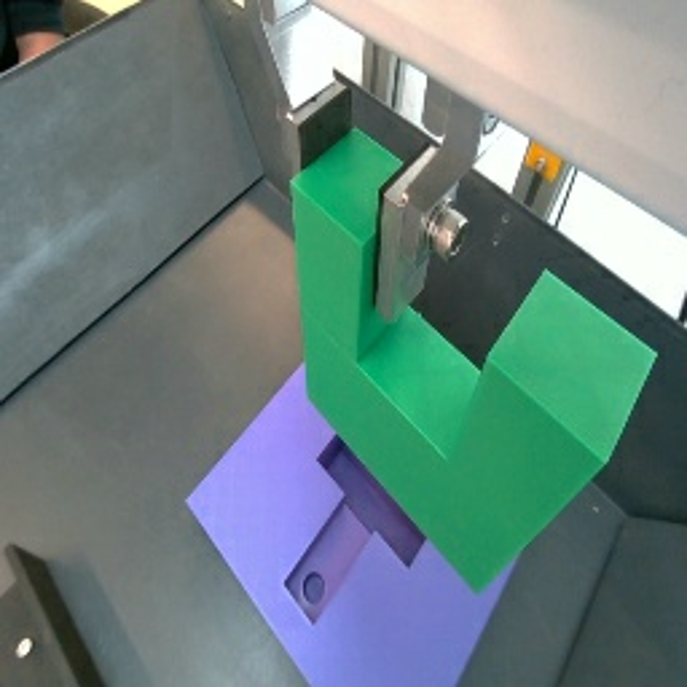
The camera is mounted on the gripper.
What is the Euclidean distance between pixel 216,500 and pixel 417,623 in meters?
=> 0.181 m
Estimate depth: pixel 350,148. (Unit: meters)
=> 0.138 m
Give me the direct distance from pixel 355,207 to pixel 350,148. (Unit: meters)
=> 0.021 m
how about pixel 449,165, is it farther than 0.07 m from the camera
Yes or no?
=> Yes
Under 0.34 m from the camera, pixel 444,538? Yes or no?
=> Yes
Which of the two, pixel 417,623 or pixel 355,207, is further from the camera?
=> Pixel 417,623
